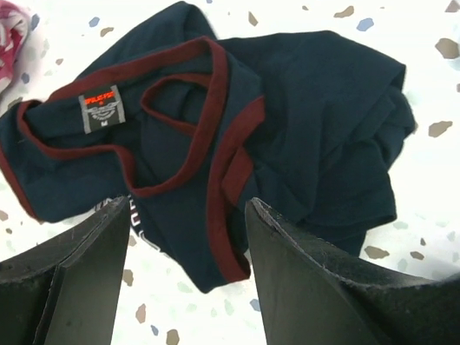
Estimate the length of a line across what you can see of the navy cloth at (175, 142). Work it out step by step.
Actual size ~ 38.7 cm
Endpoints: (10, 109), (391, 186)
Size in pixels = sqrt((391 - 10)**2 + (186 - 109)**2) = 389 px
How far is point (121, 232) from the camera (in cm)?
13.2
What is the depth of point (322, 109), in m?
0.252
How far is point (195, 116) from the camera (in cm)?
31.2
